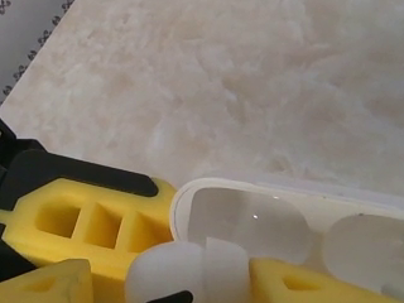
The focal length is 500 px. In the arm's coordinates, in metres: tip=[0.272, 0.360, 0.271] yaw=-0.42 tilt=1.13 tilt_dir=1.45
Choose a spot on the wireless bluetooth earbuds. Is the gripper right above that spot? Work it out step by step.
Wireless bluetooth earbuds: pixel (186, 287)
Where the gripper would land: (170, 283)
Offset right in the picture ≈ 0.009 m
Offset up in the picture ≈ -0.004 m
Picture right, in the arm's axes = (cos(yaw), sin(yaw)) = (cos(-0.42), sin(-0.42)) = (0.913, -0.408)
Picture up, in the arm's axes = (-sin(yaw), cos(yaw)) = (0.408, 0.913)
Move = offset right · picture right + offset up · picture up = 0.009 · (0.913, -0.408) + (-0.004) · (0.408, 0.913) = (0.007, -0.007) m
Target = tip + move = (0.272, 0.360) + (0.007, -0.007) = (0.279, 0.353) m
Length of the move = √(0.007² + (-0.007)²) = 0.010 m
Lined up (within 0.02 m)? 0.010 < 0.02, so yes
